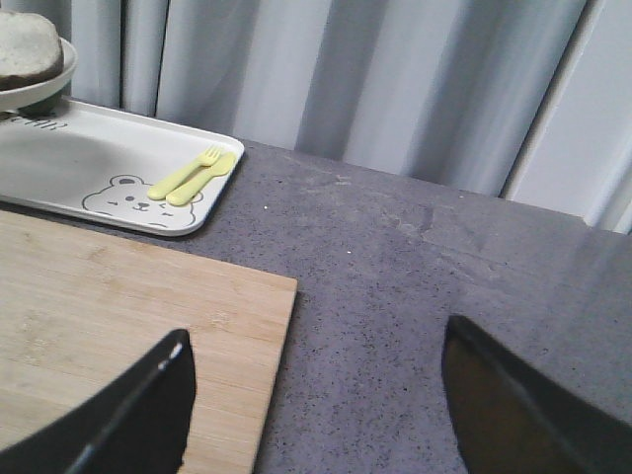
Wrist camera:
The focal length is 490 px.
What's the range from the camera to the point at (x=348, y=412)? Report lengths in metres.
0.348 m.

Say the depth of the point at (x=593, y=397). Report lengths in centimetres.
41.1 cm.

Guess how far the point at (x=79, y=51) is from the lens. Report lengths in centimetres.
72.1 cm.

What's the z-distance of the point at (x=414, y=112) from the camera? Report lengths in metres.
0.706 m.

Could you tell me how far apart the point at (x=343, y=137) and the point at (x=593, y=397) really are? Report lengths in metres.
0.472 m.

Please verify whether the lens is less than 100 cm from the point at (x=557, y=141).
Yes.

